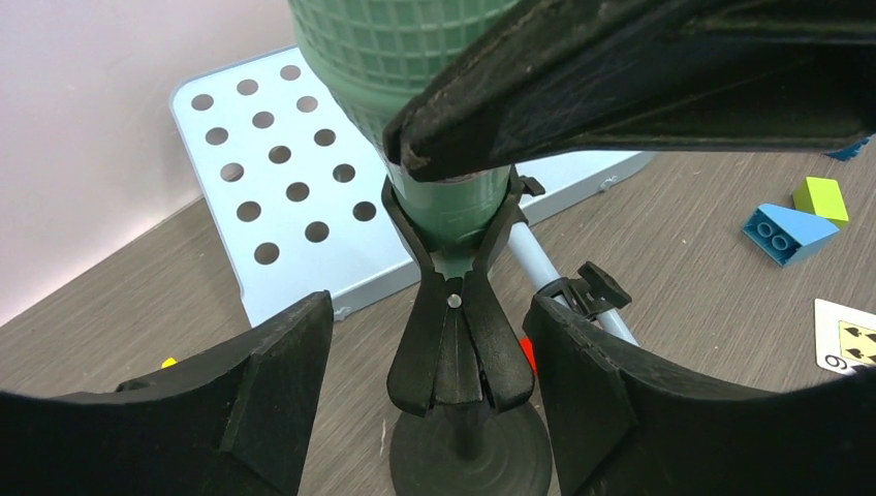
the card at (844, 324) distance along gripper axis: 93 millimeters
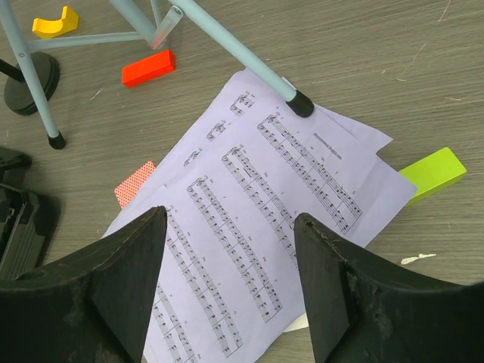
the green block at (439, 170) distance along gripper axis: 89 millimeters
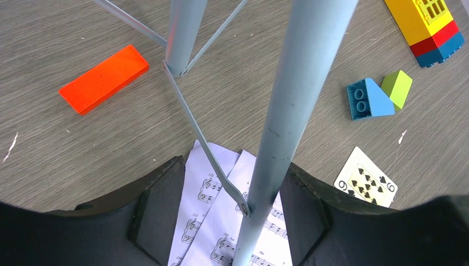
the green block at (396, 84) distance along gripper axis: 168 millimeters
